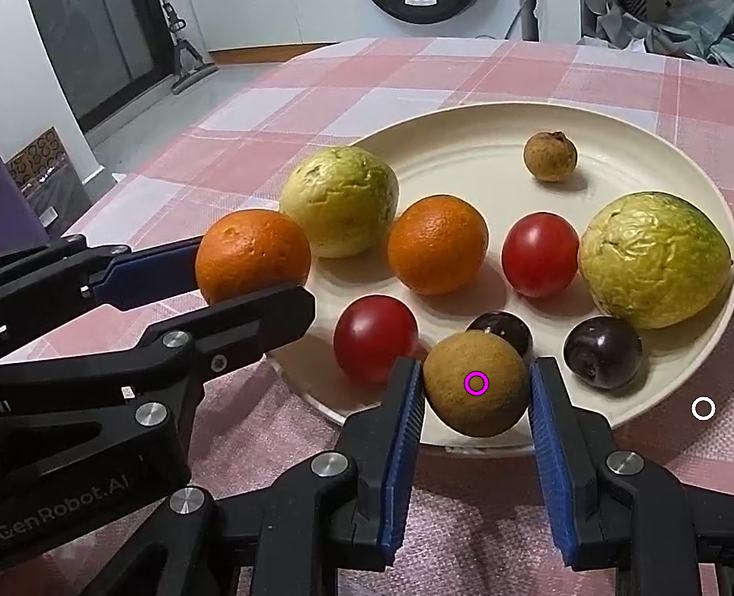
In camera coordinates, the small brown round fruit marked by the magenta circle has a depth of 111 millimeters.
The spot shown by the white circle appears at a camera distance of 130 millimeters.
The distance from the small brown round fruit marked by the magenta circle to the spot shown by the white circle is 90 millimeters.
